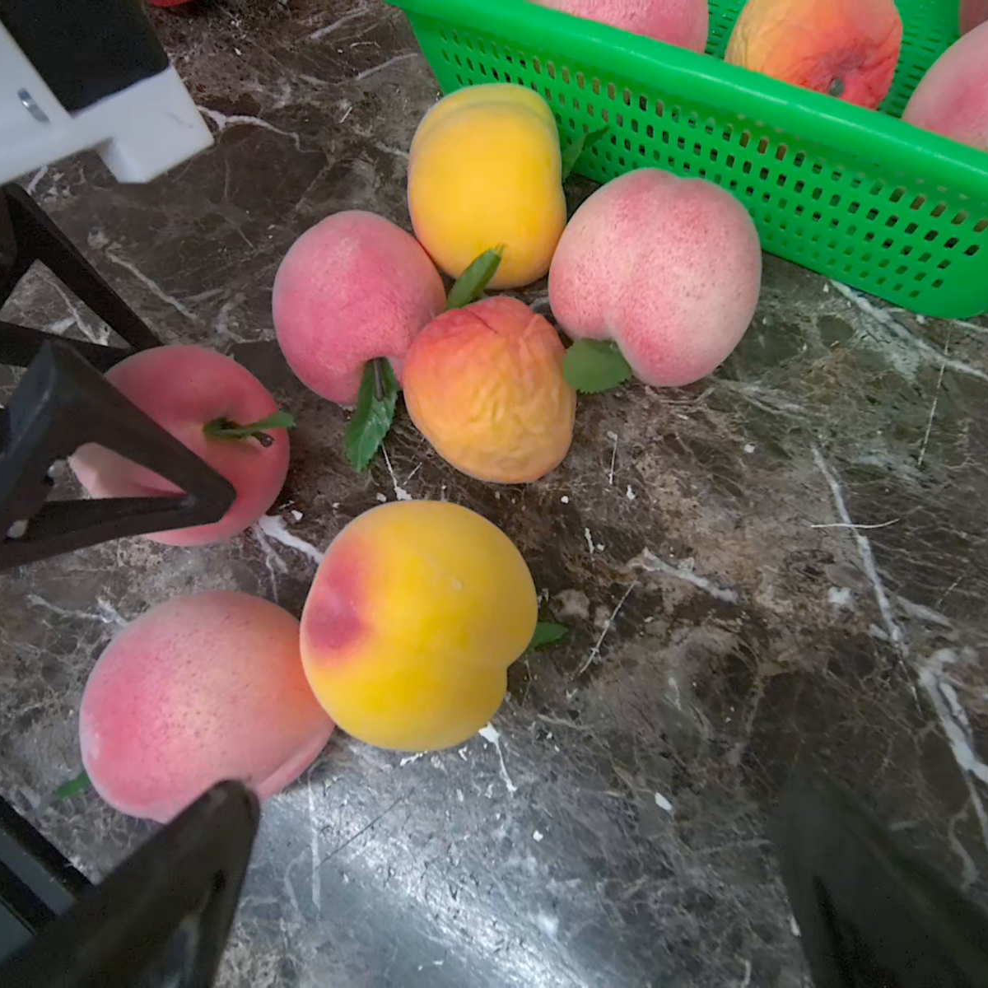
Prompt: Scanning the image like a line of English text, which would you come to first, the wrinkled orange-red peach at x=491, y=389 or the stemmed pink peach at x=212, y=386?
A) the wrinkled orange-red peach B) the stemmed pink peach
Response: B) the stemmed pink peach

Prompt: Should someone behind the camera, looking the same way, grab the red blush with their right or left hand to avoid reaching across their body?
A) left B) right
Response: A) left

Prompt: Which direction, right or left in the image, do you nudge the rounded pink peach at x=200, y=704 to move it nearer the wrinkled orange-red peach at x=491, y=389?
A) right B) left
Response: A) right

Prompt: Which side of the image centre has room free of the rounded pink peach at x=200, y=704, right or left?
A) right B) left
Response: A) right

